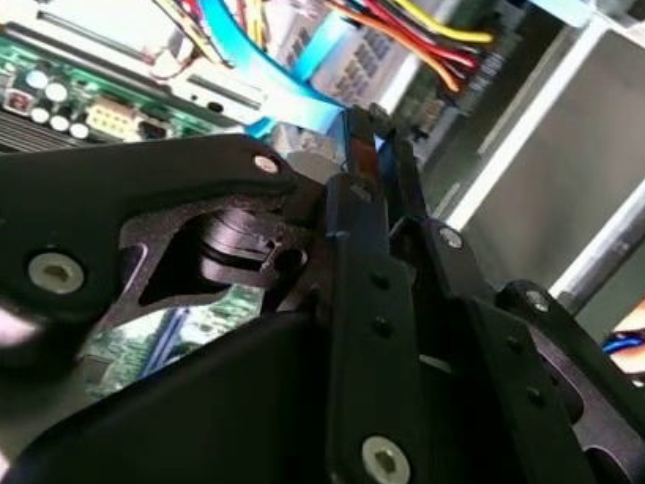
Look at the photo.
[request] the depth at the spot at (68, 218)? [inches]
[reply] 3.1
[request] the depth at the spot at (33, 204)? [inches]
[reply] 3.1
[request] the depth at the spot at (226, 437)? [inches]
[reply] 2.7
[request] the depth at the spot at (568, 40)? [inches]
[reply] 6.6
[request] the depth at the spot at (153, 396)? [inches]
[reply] 2.7
